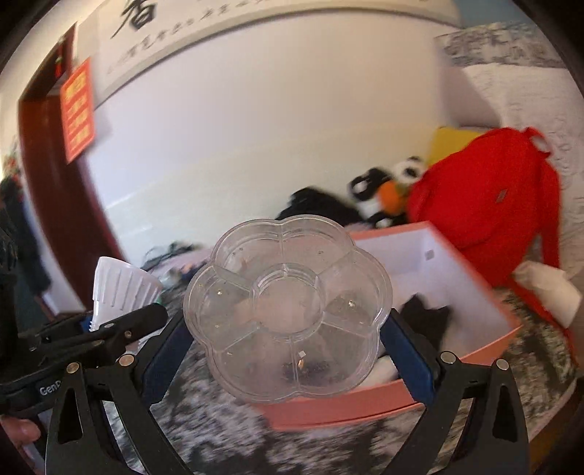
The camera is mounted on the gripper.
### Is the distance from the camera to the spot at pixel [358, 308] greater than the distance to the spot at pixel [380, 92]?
no

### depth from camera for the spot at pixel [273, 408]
About 19.6 centimetres from the camera.

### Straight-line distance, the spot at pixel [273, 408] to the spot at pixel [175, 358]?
roughly 17.3 centimetres

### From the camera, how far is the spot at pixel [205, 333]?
9.1 centimetres from the camera.

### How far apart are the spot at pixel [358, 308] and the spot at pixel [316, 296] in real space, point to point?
Straight line: 2.0 centimetres.

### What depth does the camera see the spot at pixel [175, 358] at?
Maybe 8.0 centimetres.

